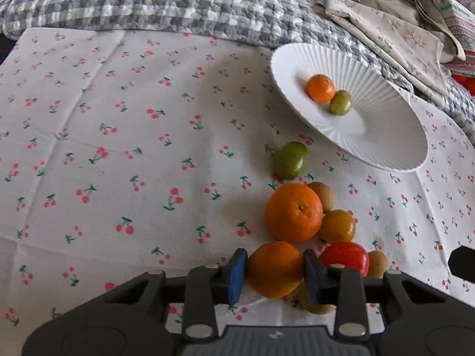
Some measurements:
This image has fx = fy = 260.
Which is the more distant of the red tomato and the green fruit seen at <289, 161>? green fruit
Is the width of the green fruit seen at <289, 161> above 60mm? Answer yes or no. no
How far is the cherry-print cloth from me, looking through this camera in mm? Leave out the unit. 194
